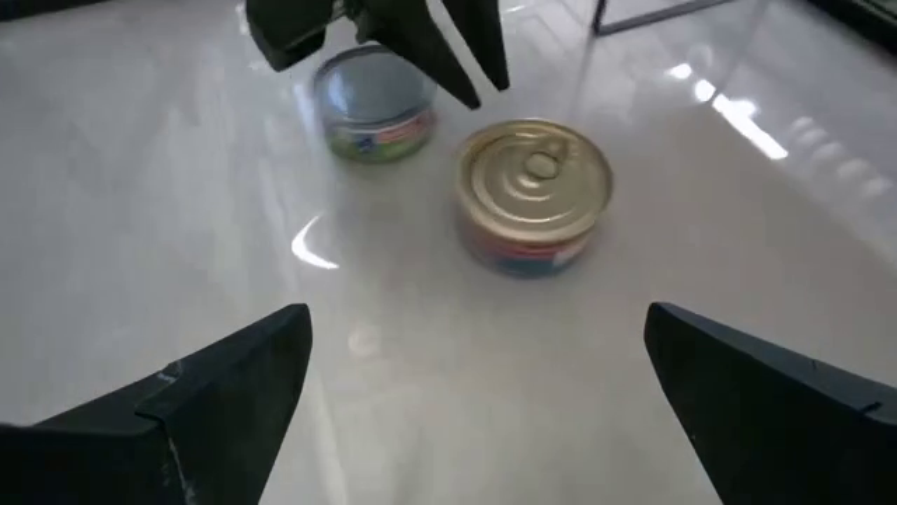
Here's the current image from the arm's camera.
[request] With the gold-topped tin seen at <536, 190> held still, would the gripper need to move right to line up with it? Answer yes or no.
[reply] yes
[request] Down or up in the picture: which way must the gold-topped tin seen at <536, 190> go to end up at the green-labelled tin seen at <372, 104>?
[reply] up
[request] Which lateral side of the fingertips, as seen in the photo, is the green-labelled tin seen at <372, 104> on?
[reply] left
